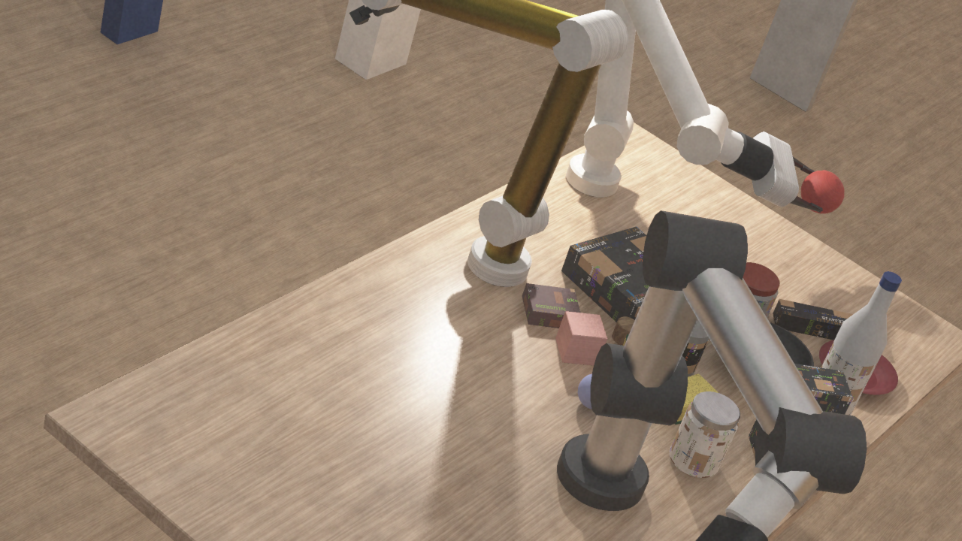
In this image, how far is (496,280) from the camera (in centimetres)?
296.0

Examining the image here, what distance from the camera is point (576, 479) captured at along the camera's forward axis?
2.58 m

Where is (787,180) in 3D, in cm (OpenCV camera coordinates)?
(53.5, -15.7, 308.2)

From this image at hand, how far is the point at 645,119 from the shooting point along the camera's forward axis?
535.4 centimetres

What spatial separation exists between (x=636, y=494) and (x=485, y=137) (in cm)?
255.0

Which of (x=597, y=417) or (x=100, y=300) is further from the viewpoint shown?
(x=100, y=300)

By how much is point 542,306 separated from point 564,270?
0.510 ft

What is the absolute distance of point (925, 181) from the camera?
18.027 feet

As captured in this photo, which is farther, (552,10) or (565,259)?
(565,259)

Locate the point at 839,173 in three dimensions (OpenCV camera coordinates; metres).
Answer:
(1.094, -0.295, 5.393)

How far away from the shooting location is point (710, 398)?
2.68m

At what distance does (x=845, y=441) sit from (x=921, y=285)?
9.317 ft

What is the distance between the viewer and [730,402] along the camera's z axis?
105.81 inches

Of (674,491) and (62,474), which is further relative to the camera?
(62,474)

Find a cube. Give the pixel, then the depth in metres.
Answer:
(580, 337), 2.822 metres

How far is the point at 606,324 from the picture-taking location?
9.721 feet

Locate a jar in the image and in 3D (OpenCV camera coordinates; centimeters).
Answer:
[705,434], at (33.7, 24.7, 265.2)

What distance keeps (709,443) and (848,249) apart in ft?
8.28

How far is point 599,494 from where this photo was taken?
2.57 metres
